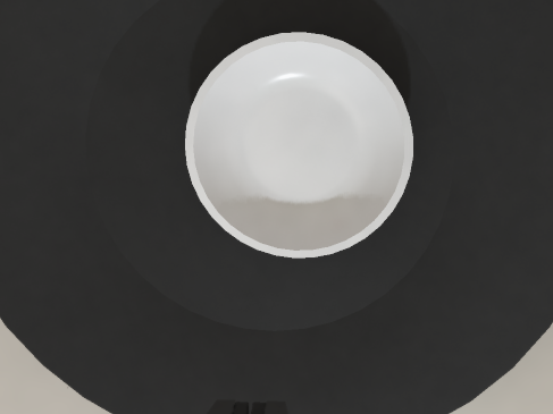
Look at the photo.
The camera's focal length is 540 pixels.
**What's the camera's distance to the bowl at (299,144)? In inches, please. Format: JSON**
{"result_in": 8.0}

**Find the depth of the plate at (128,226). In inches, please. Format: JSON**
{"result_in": 8.8}

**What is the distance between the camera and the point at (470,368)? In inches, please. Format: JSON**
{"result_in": 8.4}

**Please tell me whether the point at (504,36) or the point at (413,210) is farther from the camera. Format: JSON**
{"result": "point at (413,210)"}

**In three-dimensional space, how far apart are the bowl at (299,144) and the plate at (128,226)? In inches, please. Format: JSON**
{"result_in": 3.1}

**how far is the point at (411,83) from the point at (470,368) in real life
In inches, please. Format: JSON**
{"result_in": 4.5}

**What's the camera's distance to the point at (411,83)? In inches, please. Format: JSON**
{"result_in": 7.7}

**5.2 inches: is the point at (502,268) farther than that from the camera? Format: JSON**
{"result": true}

